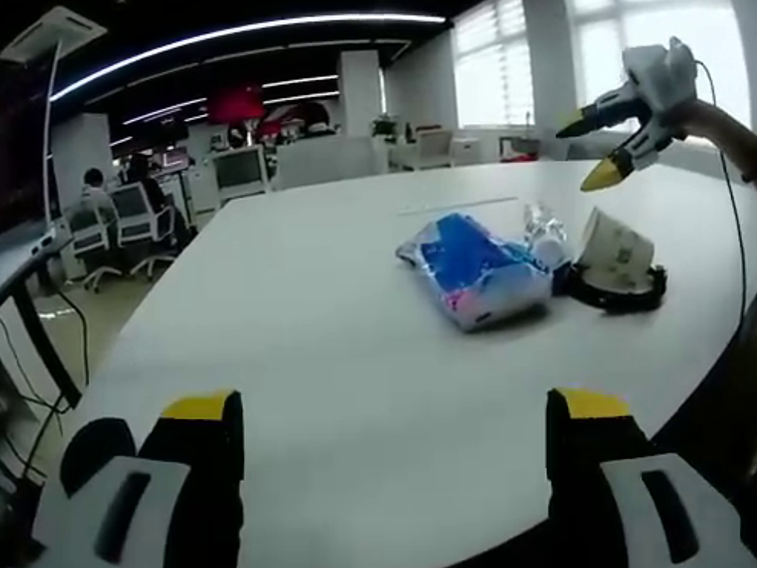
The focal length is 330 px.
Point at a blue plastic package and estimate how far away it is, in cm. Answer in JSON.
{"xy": [485, 280], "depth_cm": 26.4}
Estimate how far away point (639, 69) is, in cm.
22.1
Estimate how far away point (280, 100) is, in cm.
538.2
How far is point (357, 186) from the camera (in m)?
1.038
